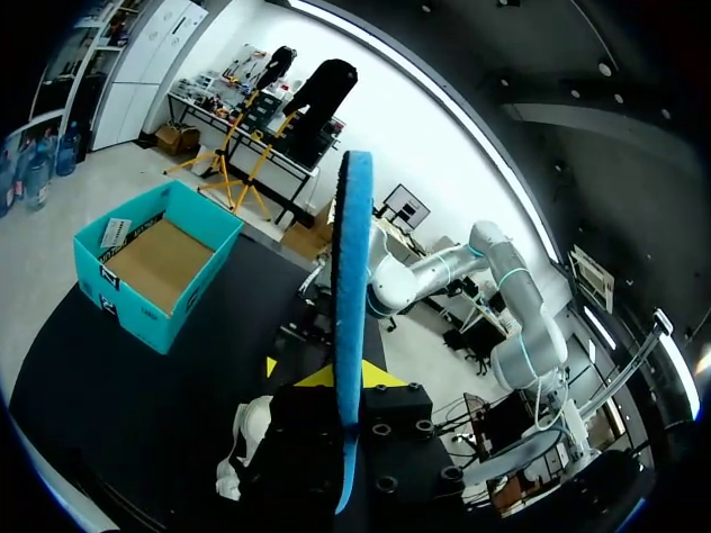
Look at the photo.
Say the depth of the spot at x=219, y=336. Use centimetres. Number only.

49.4

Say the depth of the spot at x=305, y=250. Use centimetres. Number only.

240.6

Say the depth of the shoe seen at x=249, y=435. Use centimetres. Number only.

31.8

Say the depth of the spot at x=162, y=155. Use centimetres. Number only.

196.5

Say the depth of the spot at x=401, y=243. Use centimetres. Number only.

286.1

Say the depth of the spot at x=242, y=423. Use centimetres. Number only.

36.6

